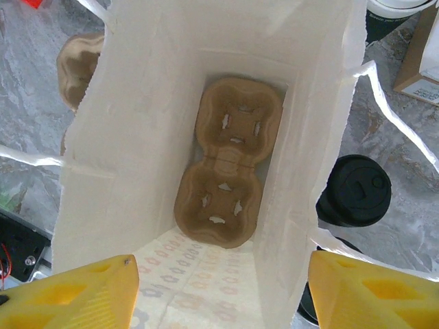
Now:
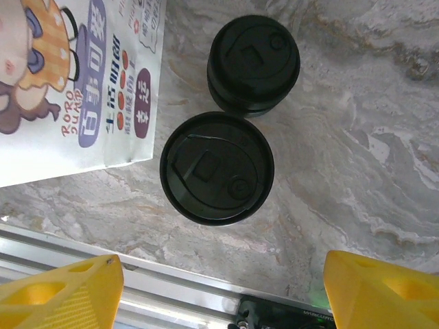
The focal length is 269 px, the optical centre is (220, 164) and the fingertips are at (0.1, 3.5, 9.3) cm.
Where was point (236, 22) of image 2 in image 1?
[349, 162]
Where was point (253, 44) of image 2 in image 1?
[359, 180]
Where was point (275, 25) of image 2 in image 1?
[378, 169]
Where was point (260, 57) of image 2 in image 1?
[364, 191]
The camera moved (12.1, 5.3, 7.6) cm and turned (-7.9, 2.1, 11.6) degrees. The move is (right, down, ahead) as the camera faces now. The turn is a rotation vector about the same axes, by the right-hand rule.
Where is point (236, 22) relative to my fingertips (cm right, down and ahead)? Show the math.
In image 1: (349, 162)
Lens distortion: small
Corrected for the turn = (349, 162) rotated by (7.9, -2.1, -11.6) degrees = (332, 100)
Shift in x = 332 − 236 = 96 px
Pixels from centre = 332 − 220 = 112 px
Depth = (focal length × move right − pixels from centre × move ahead) ÷ shift = (269 × 12.1 − 112 × 7.6) ÷ 96 = (3254.9 − 851.2) ÷ 96 = 2403.7 ÷ 96 = 25.0 cm
Right of the camera ≈ 1.6 cm
Down from the camera ≈ -13.4 cm
Offset = (right, down, depth) − fingertips = (1.6, -13.4, 25.0) − (0.1, 3.5, 9.3) = (1.5, -16.9, 15.7) cm
Would the fingertips close on that exact spot? no
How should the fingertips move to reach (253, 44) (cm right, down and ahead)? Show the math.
In image 1: (359, 180)
Lens distortion: small
Corrected for the turn = (359, 180) rotated by (7.9, -2.1, -11.6) degrees = (345, 116)
Shift in x = 345 − 253 = 92 px
Pixels from centre = 345 − 220 = 125 px
Depth = (focal length × move right − pixels from centre × move ahead) ÷ shift = (269 × 12.1 − 125 × 7.6) ÷ 92 = (3254.9 − 950) ÷ 92 = 2304.9 ÷ 92 = 25.1 cm
Right of the camera ≈ 3.1 cm
Down from the camera ≈ -11.3 cm
Offset = (right, down, depth) − fingertips = (3.1, -11.3, 25.1) − (0.1, 3.5, 9.3) = (3.0, -14.8, 15.8) cm
Would the fingertips close on that exact spot? no
